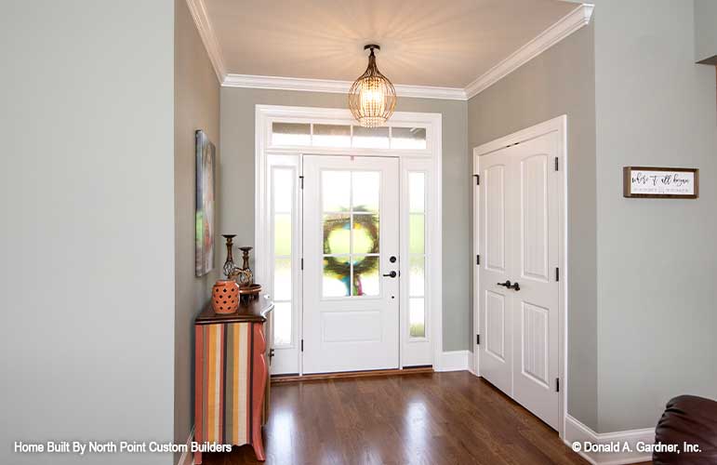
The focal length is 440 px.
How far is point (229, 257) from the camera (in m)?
3.178
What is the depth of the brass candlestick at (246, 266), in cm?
314.3
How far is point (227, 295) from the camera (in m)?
2.596
